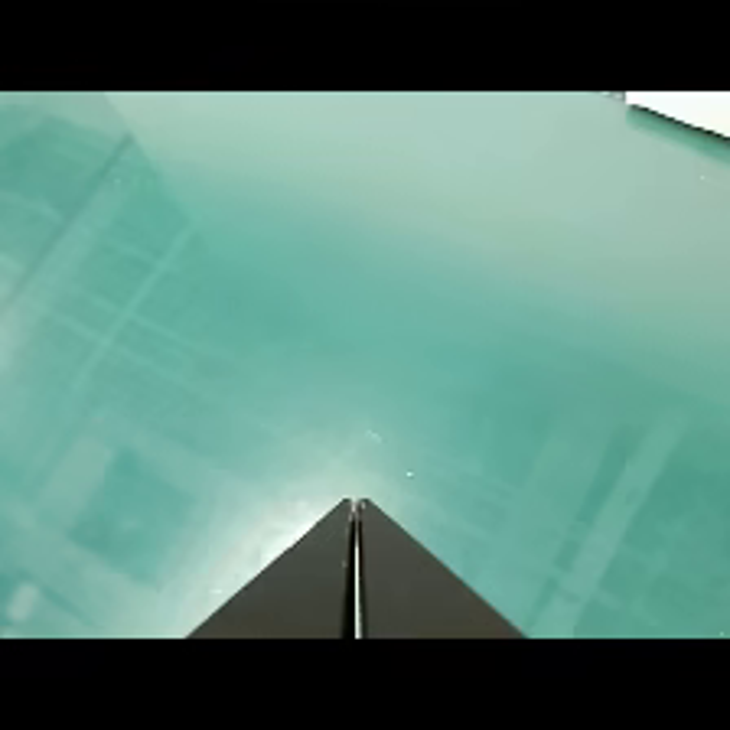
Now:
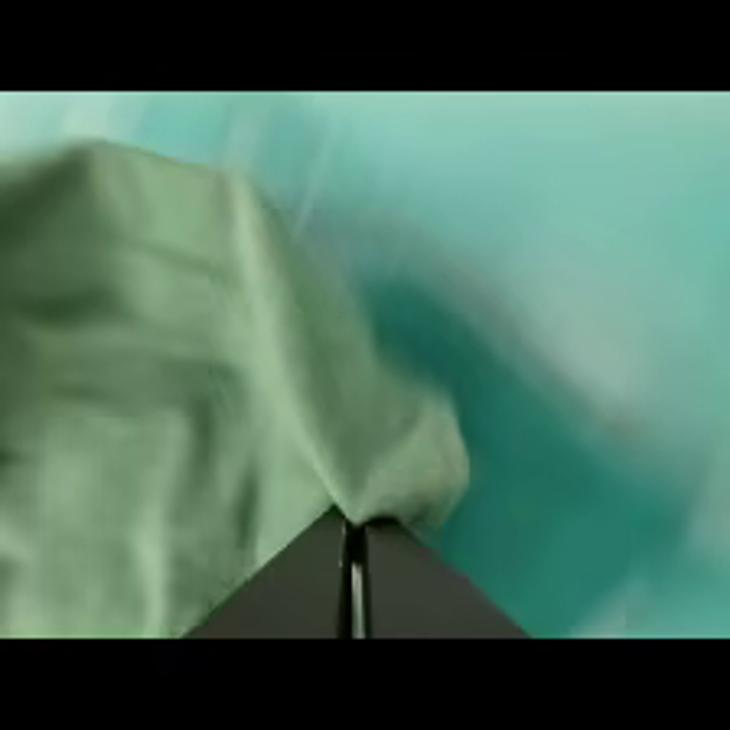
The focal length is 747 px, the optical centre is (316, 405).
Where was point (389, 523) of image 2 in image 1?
on the gripper
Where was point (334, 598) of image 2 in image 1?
on the gripper
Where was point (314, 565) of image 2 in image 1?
on the gripper
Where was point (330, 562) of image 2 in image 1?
on the gripper
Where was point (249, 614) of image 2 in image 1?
on the gripper
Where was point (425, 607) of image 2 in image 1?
on the gripper
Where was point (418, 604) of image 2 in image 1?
on the gripper
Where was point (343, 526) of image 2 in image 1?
on the gripper
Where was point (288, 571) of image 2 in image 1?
on the gripper
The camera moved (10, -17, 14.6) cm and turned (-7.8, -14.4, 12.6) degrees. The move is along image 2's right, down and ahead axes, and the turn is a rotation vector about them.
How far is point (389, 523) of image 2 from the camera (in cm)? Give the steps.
Same point in image 1: it moves with the camera, so can't triangulate
Estimated depth ≈ 15.1 cm
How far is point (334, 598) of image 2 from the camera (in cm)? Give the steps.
Same point in image 1: it moves with the camera, so can't triangulate
Estimated depth ≈ 11.8 cm
